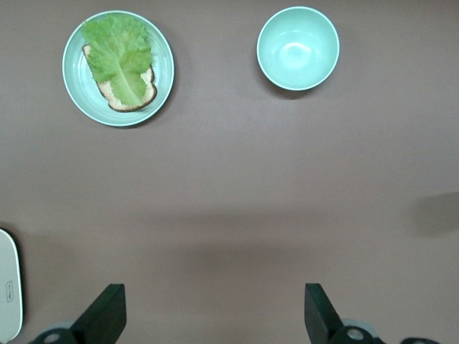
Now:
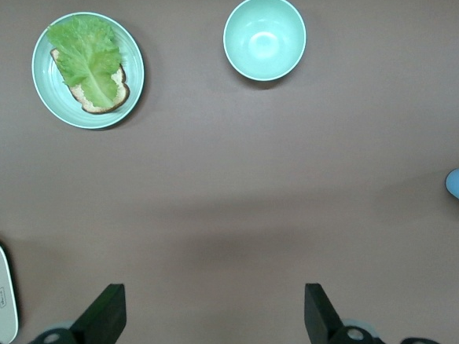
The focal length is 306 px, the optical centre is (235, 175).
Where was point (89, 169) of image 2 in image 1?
[110, 166]
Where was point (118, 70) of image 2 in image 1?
[147, 69]
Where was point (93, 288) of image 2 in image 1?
[102, 288]
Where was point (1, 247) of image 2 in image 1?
[12, 240]
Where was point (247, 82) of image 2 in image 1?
[276, 91]
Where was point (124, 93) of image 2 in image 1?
[152, 92]
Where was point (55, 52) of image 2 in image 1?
[87, 47]
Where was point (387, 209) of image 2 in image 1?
[406, 227]
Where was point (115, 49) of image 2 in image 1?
[147, 49]
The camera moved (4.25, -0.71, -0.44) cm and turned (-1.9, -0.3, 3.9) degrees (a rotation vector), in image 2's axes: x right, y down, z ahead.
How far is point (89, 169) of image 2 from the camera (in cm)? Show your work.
In image 1: (110, 166)
Lens distortion: small
Corrected for the turn = (110, 166) rotated by (1.9, 0.3, -3.9) degrees = (111, 164)
Disparity in x = 111 − 89 = 22 px
Pixels from centre = 111 − 235 = -124 px
Depth = (focal length × move right − pixels from centre × move ahead) / disparity = (306 × 4.25 − (-124) × (-0.44)) / 22 = (1300.5 − 54.56) / 22 = 1245.94 / 22 = 56.6 cm
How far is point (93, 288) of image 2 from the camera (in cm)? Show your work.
In image 1: (102, 288)
Lens distortion: small
Corrected for the turn = (102, 288) rotated by (1.9, 0.3, -3.9) degrees = (113, 285)
Disparity in x = 113 − 93 = 20 px
Pixels from centre = 113 − 235 = -122 px
Depth = (focal length × move right − pixels from centre × move ahead) / disparity = (306 × 4.25 − (-122) × (-0.44)) / 20 = (1300.5 − 53.68) / 20 = 1246.82 / 20 = 62.3 cm
